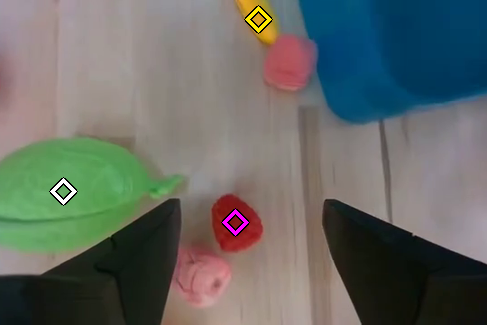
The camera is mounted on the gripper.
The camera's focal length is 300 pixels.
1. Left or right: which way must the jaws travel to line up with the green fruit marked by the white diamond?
Left.
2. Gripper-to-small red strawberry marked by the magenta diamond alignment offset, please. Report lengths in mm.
Left by 9 mm, down by 19 mm.
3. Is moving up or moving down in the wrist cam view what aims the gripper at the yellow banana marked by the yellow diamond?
Up.
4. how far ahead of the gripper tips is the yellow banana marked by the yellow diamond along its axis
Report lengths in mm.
About 75 mm.
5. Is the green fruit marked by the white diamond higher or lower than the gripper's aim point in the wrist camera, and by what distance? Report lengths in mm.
Up by 7 mm.
